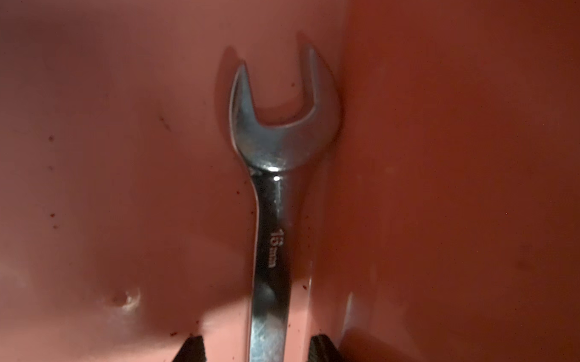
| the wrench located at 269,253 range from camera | 9.4 centimeters |
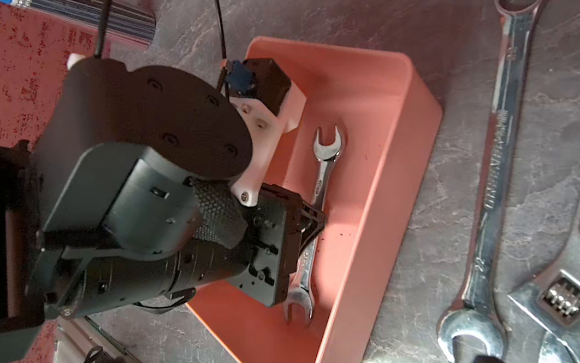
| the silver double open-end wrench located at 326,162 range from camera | 33.8 centimeters |
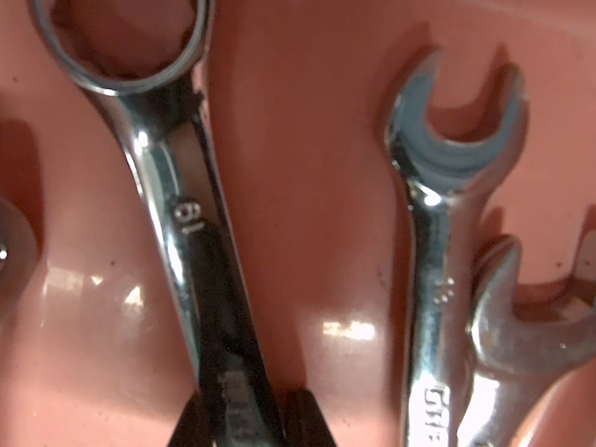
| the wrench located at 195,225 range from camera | 7.1 centimeters |
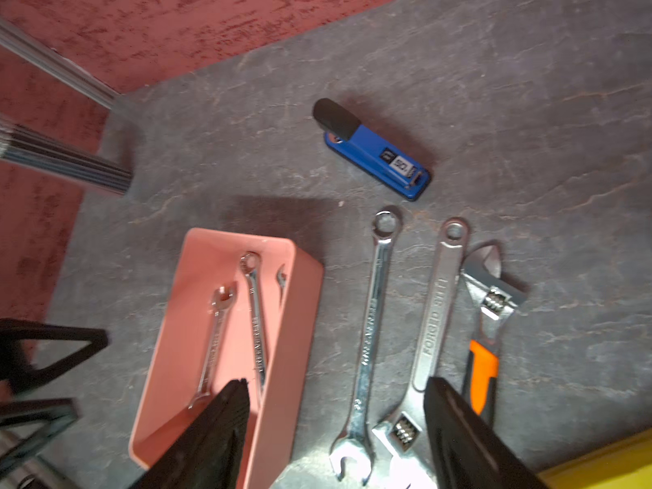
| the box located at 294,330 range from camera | 27.6 centimeters |
